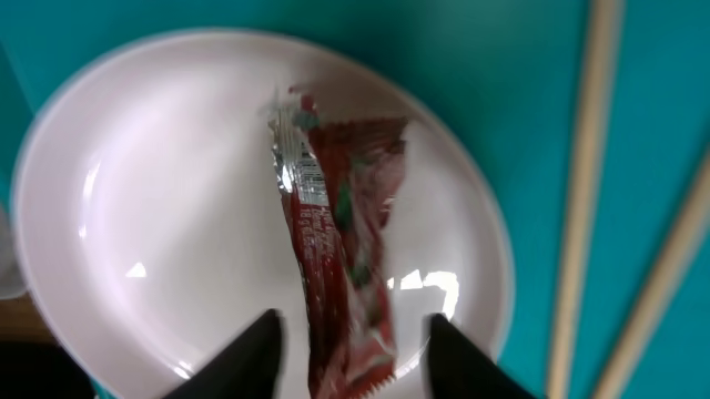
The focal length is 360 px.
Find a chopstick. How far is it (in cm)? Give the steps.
Position in the image: (578, 247)
Opposite edges: (568, 197), (595, 200)
Span in pixels = √((595 - 568)² + (200 - 197)²) = 27 px
Actual span ≈ 1.0 cm
Depth = focal length × actual span / span in pixels = 360 × 1.0 / 27 = 13.3 cm
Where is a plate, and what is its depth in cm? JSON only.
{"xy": [156, 254], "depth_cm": 15.9}
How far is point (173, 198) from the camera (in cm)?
14.8
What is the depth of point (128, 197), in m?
0.146
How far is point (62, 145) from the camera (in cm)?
12.8
